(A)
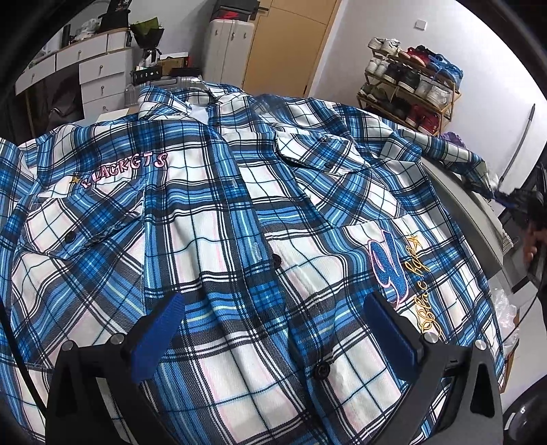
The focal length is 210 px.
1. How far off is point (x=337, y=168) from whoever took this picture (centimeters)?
It's roughly 26.9 cm from the lens.
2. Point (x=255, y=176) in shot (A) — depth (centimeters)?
Depth: 22.3 cm.
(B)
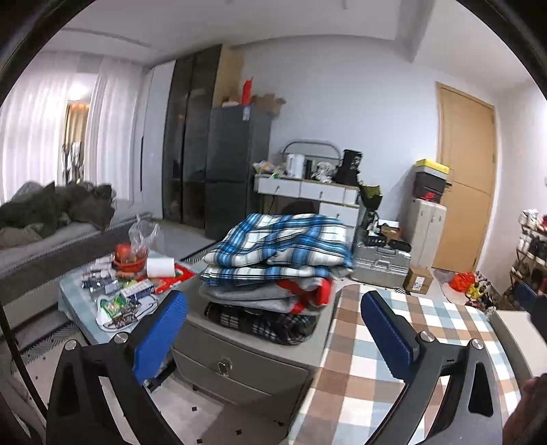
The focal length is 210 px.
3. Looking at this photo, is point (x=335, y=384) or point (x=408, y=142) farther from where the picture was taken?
It's point (x=408, y=142).
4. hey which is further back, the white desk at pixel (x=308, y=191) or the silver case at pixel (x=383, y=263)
The white desk lies farther out.
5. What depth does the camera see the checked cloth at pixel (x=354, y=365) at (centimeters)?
Roughly 34.8 cm.
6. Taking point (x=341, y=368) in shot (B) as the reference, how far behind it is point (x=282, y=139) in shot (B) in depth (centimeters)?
Looks like 172.6 cm.
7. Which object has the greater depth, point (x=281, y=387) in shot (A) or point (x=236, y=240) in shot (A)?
Point (x=236, y=240) in shot (A) is further away.
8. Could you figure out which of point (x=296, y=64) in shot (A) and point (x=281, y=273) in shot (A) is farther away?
Point (x=296, y=64) in shot (A) is the farther one.
